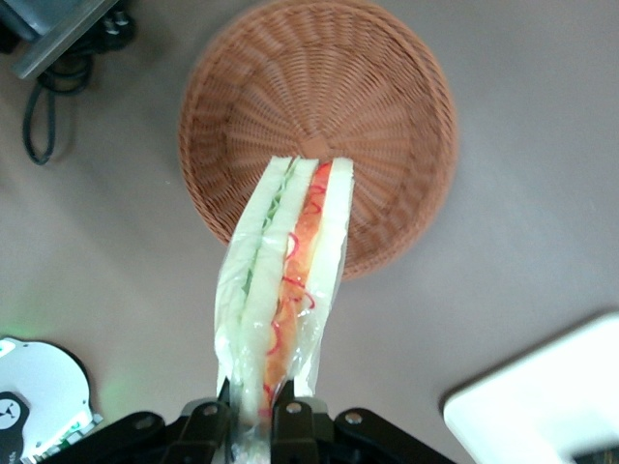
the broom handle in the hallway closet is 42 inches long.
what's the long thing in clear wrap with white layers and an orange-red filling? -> it's a wrapped sandwich.
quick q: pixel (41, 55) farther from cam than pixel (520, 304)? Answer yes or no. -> No
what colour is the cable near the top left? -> black
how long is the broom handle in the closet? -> the broom handle is 42 inches long.
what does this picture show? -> a gripper is holding a wrapped sandwich in front of a round wicker basket on a plain grey surface, with a few other objects around the edges.
